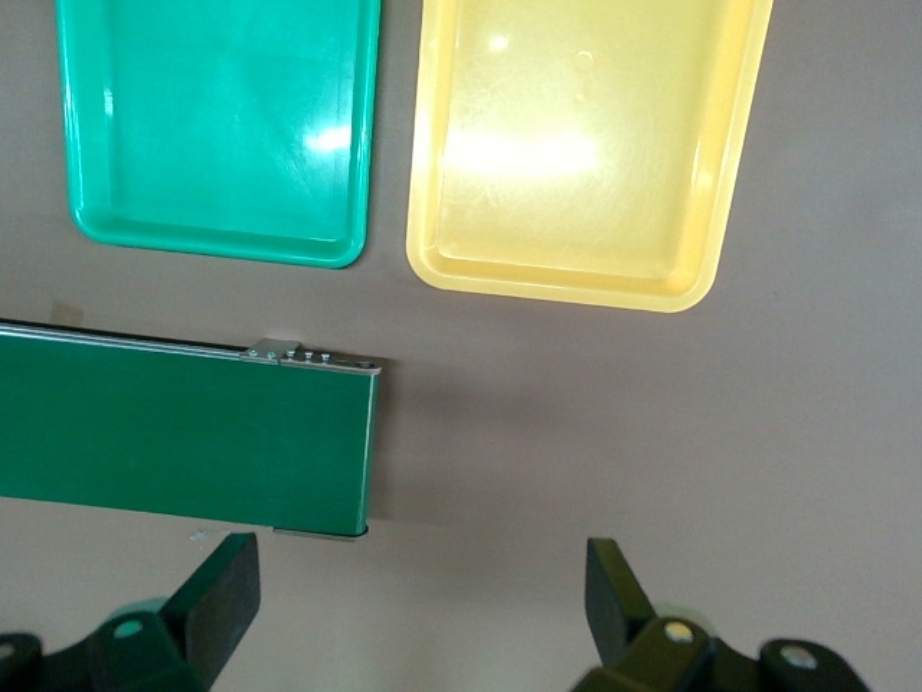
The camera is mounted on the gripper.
Operator: Look at the green tray at [219, 114]: is the yellow tray at [581, 126] to its left or its right in the photo?
Robot: right
Operator: Would a 21 centimeters advance along the gripper axis move the fingertips beyond the level of the green tray at [219, 114]?
Robot: no
